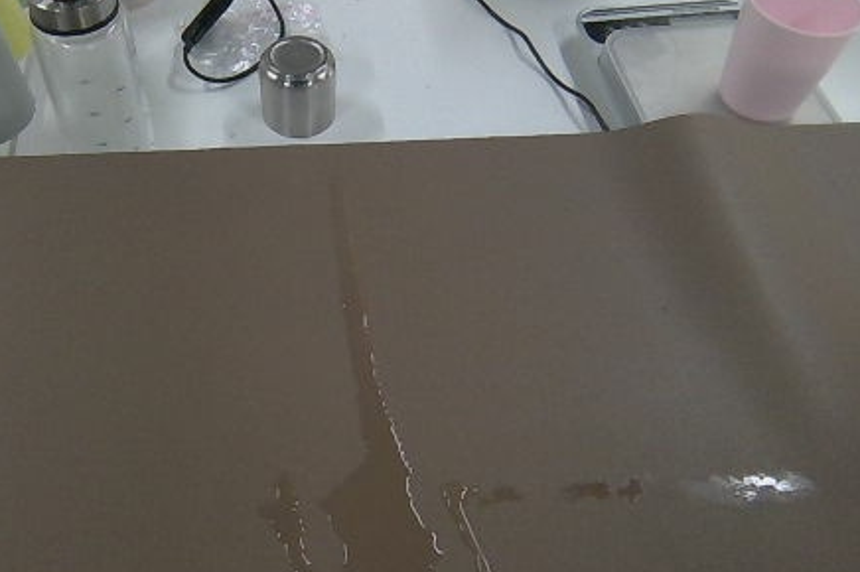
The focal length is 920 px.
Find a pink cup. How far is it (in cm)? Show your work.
Pixel: (803, 12)
Edges: (734, 29), (835, 59)
Size in the image = sqrt((835 - 734)**2 + (59 - 29)**2) = 105 px
Actual size ~ 6.5 cm
Depth = focal length * actual size / size in the image = 920 * 6.5 / 105 = 57.0 cm
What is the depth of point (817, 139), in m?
0.545
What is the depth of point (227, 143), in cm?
69.0
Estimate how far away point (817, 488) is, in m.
0.419
